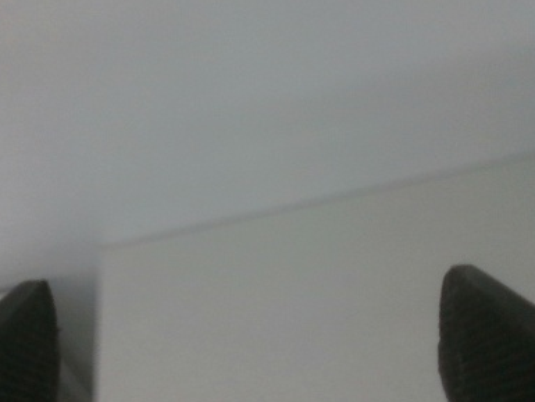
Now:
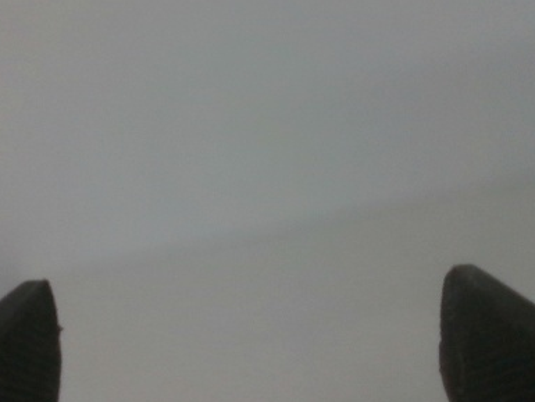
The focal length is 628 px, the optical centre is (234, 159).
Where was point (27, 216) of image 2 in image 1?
[98, 187]
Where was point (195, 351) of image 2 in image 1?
[262, 321]
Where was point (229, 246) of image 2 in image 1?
[281, 197]
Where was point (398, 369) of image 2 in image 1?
[435, 359]
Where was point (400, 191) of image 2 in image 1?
[444, 147]
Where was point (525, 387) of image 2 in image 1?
on the gripper
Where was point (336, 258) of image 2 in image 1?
[381, 220]
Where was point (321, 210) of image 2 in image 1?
[368, 167]
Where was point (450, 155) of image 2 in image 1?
[497, 117]
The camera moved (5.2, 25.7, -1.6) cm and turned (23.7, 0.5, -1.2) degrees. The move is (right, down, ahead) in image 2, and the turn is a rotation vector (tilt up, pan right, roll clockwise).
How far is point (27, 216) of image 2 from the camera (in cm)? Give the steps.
Same point in image 1: (98, 187)
Lens distortion: small
With the camera's turn undone = (98, 187) rotated by (-23.7, -0.5, 1.2) degrees = (73, 466)
Shift in y = 466 - 216 = 250 px
Pixels from centre = 466 - 159 = 307 px
Depth = (focal length × move down - pixels from centre × move ahead) / shift = (628 × 25.7 - 307 × (-1.6)) / 250 = (16139.6 - (-491.2)) / 250 = 16630.8 / 250 = 66.5 cm
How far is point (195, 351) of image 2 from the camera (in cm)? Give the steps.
Same point in image 1: (262, 321)
Lens distortion: small
With the camera's turn undone = (262, 321) rotated by (-23.7, -0.5, 1.2) degrees = (255, 653)
Shift in y = 653 - 351 = 302 px
Pixels from centre = 653 - 159 = 494 px
Depth = (focal length × move down - pixels from centre × move ahead) / shift = (628 × 25.7 - 494 × (-1.6)) / 302 = (16139.6 - (-790.4)) / 302 = 16930 / 302 = 56.1 cm
